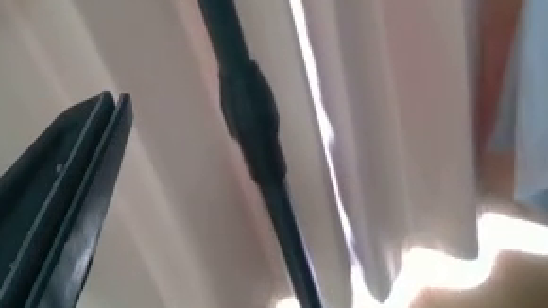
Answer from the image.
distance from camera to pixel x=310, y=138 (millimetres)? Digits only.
725
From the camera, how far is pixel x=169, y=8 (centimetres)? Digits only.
59.2
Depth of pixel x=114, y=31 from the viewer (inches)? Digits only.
23.1
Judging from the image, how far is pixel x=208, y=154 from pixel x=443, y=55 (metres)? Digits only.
0.300
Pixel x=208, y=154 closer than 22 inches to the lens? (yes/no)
no
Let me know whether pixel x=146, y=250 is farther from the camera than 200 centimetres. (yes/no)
no
